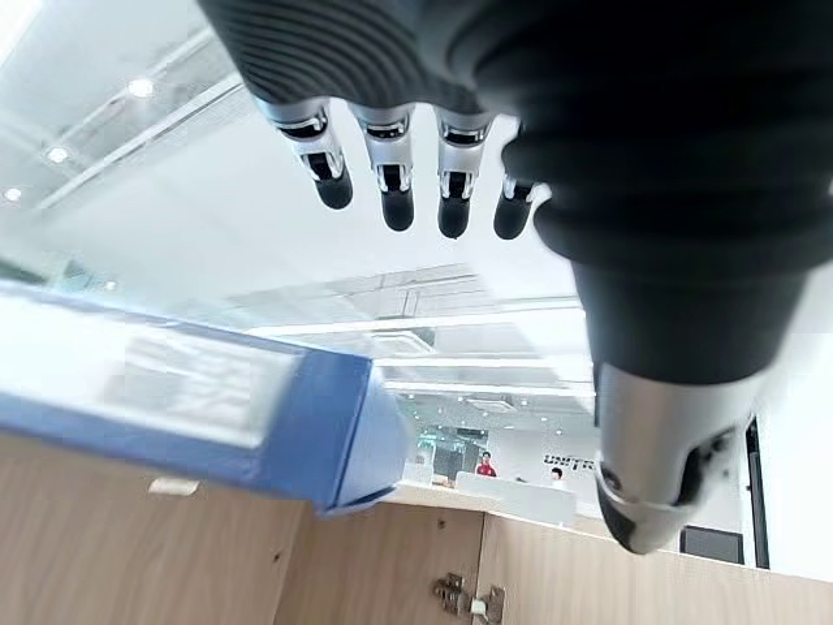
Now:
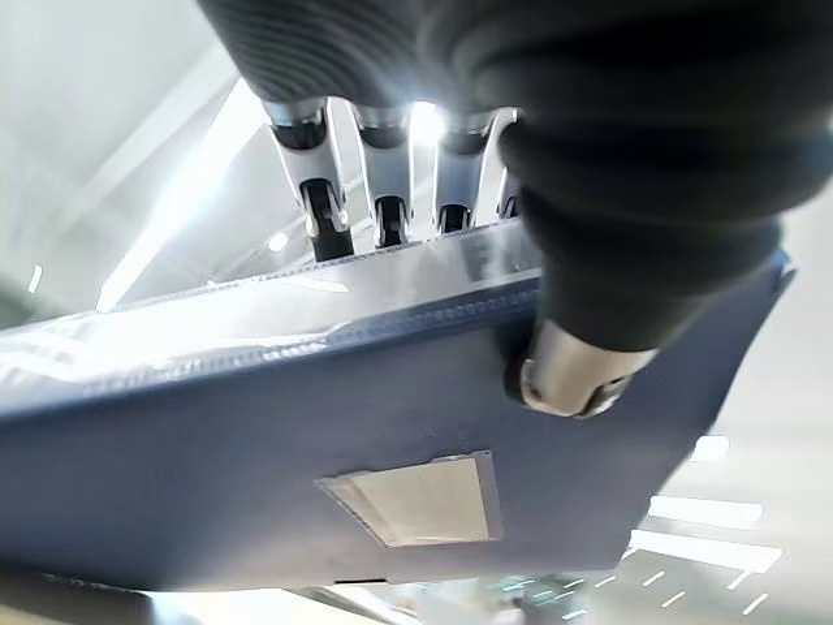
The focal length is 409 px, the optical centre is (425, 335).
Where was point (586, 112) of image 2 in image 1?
on the gripper
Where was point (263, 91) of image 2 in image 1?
on the gripper
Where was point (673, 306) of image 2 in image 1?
on the gripper
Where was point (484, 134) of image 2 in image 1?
on the gripper
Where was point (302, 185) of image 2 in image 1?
on the gripper
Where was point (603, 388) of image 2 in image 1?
on the gripper
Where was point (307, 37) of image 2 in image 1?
on the gripper
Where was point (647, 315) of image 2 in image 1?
on the gripper
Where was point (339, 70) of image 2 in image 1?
on the gripper
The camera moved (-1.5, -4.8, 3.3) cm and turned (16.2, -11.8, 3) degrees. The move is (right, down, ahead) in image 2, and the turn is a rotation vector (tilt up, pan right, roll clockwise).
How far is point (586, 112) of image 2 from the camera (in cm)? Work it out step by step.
In image 1: it moves with the camera, so can't triangulate
Depth by eye ≈ 5.1 cm
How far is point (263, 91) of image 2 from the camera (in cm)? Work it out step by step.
In image 1: it moves with the camera, so can't triangulate
Depth by eye ≈ 8.4 cm
